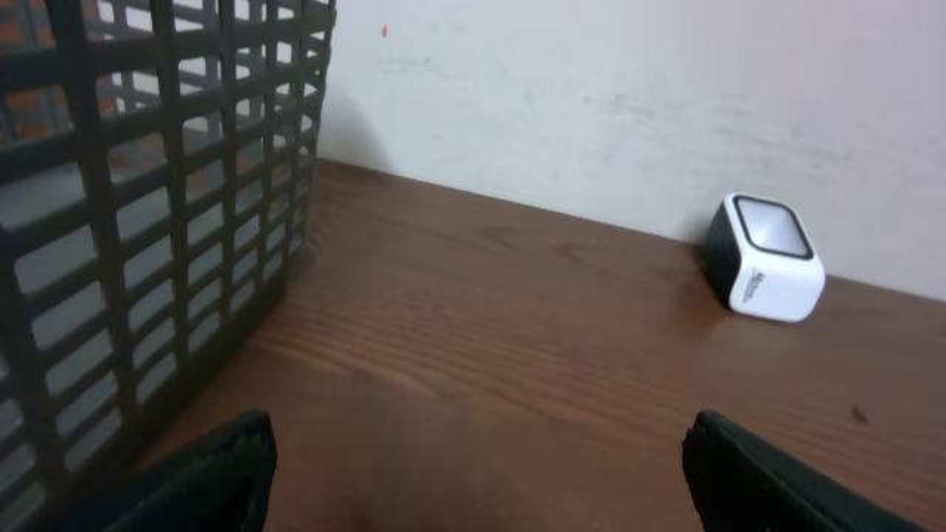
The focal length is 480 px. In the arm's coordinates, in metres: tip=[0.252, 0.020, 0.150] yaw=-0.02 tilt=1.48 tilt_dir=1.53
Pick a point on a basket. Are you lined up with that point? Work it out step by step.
Basket: pixel (163, 93)
Where the gripper would land, going straight down: below the picture
Gap right in the picture ≈ -0.120 m
Gap up in the picture ≈ 0.117 m
Picture right, in the arm's axes = (cos(yaw), sin(yaw)) = (cos(-0.02), sin(-0.02)) = (1.000, -0.020)
Picture up, in the arm's axes = (-sin(yaw), cos(yaw)) = (0.020, 1.000)
Move = gap right * picture right + gap up * picture up = -0.120 * (1.000, -0.020) + 0.117 * (0.020, 1.000) = (-0.118, 0.119) m
Goal = tip + move = (0.252, 0.020) + (-0.118, 0.119) = (0.134, 0.139) m
Length of the move = sqrt((-0.118)^2 + 0.119^2) = 0.168 m
Lined up (within 0.02 m)? 0.168 >= 0.02, so no
